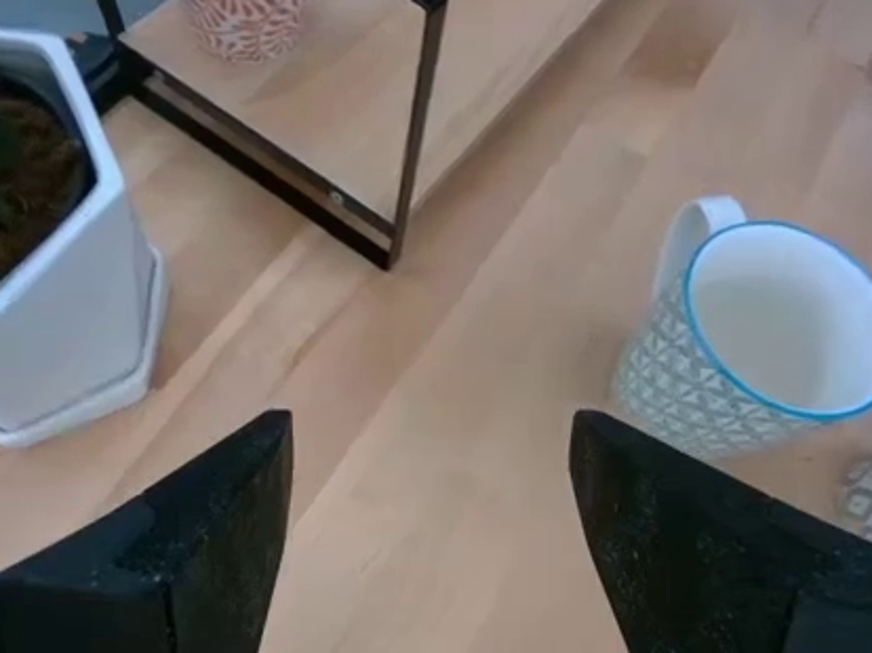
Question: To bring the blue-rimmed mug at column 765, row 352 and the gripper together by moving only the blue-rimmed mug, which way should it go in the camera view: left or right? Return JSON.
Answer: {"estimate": "left"}

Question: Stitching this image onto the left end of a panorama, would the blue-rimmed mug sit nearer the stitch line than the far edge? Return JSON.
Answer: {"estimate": "yes"}

